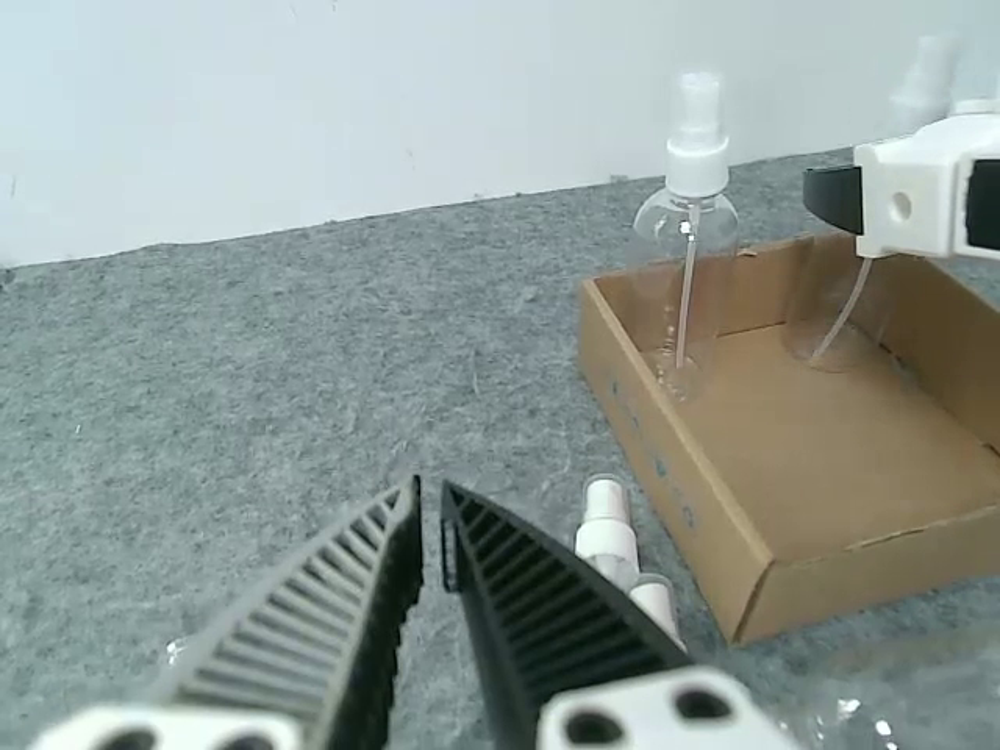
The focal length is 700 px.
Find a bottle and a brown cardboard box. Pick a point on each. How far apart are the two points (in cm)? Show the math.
Bottle: at (685, 222), depth: about 34.5 cm
Brown cardboard box: at (814, 496), depth: about 35.7 cm
Gap across the image: about 15.2 cm
Depth gap = 35.7 - 34.5 = 1.2 cm
Total distance = sqrt(gap across the image^2 + depth gap^2) = sqrt(15.2^2 + 1.2^2) = 15.2 cm
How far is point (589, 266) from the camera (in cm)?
51.5
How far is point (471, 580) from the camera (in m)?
0.11
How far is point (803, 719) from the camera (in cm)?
26.7
